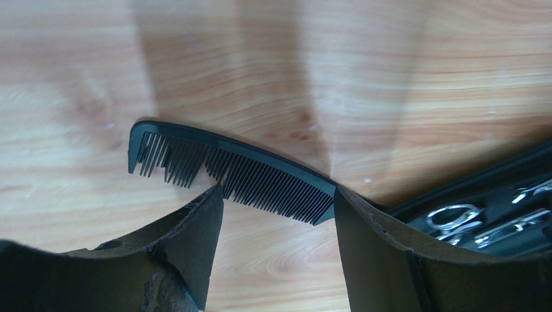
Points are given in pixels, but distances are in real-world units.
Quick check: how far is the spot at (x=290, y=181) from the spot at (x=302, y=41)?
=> around 7.1 centimeters
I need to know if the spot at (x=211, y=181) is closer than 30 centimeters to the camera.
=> yes
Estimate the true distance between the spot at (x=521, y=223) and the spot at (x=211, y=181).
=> around 19.1 centimeters
